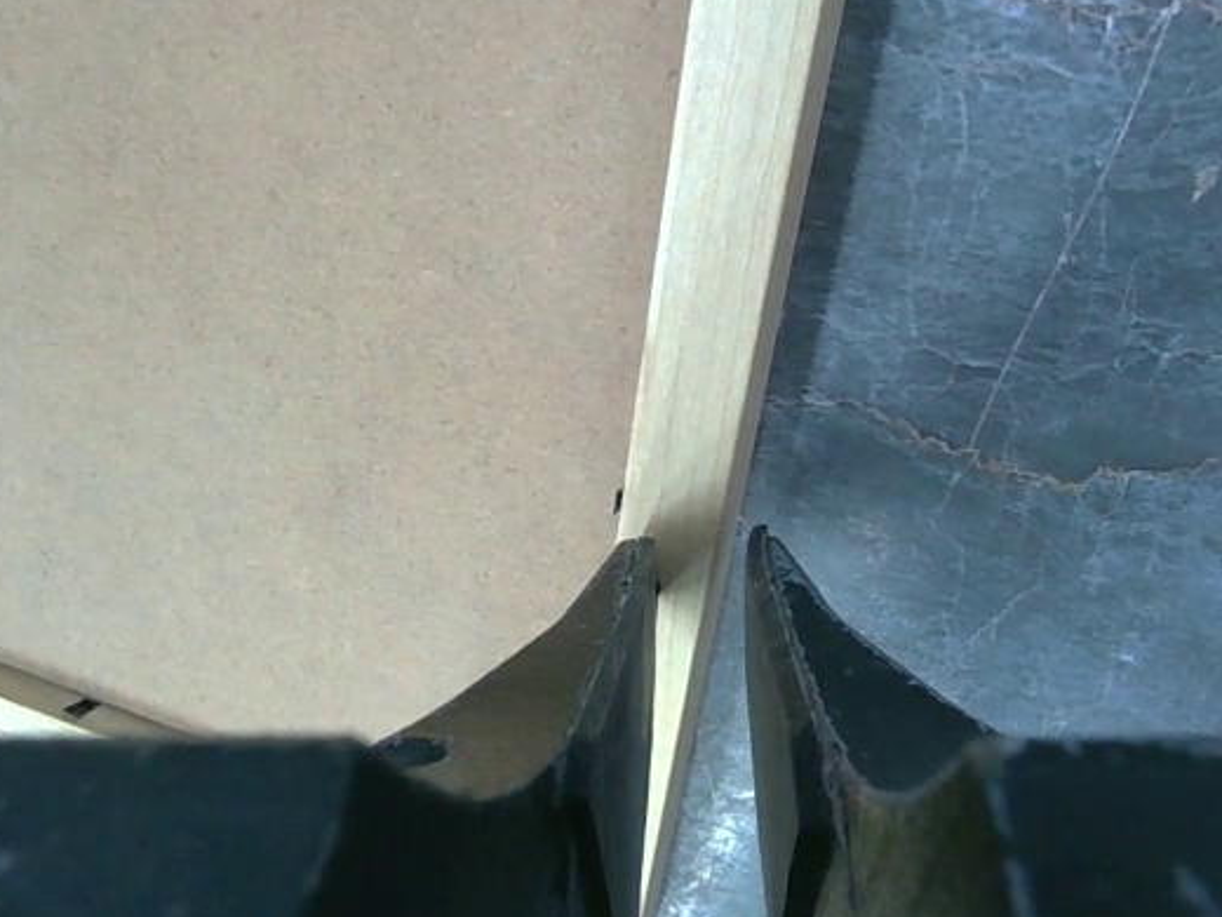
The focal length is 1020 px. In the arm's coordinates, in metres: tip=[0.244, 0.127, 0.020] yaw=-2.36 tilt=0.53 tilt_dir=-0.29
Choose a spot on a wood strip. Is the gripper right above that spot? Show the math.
Wood strip: pixel (685, 487)
Where the gripper would land: (704, 552)
Error right in the image ~ -0.003 m
Error up in the image ~ 0.010 m
Image right, in the arm's axes = (cos(yaw), sin(yaw)) = (cos(-2.36), sin(-2.36)) = (-0.710, -0.704)
Image up, in the arm's axes = (-sin(yaw), cos(yaw)) = (0.704, -0.710)
Move = error right * image right + error up * image up = -0.003 * (-0.710, -0.704) + 0.010 * (0.704, -0.710) = (0.009, -0.005) m
New position = tip + move = (0.244, 0.127) + (0.009, -0.005) = (0.253, 0.122) m
Length of the move = sqrt(0.009**2 + (-0.005)**2) = 0.010 m
Lined up (within 0.02 m)? 0.010 < 0.02, so yes
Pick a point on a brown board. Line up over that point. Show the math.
Brown board: pixel (200, 144)
Where the gripper would land: (704, 552)
Error right in the image ~ -0.082 m
Error up in the image ~ 0.056 m
Image right, in the arm's axes = (cos(yaw), sin(yaw)) = (cos(-2.36), sin(-2.36)) = (-0.710, -0.704)
Image up, in the arm's axes = (-sin(yaw), cos(yaw)) = (0.704, -0.710)
Move = error right * image right + error up * image up = -0.082 * (-0.710, -0.704) + 0.056 * (0.704, -0.710) = (0.098, 0.018) m
New position = tip + move = (0.244, 0.127) + (0.098, 0.018) = (0.342, 0.145) m
Length of the move = sqrt(0.098**2 + 0.018**2) = 0.100 m
Lined up before moving (within 0.02 m)? 0.100 >= 0.02, so no
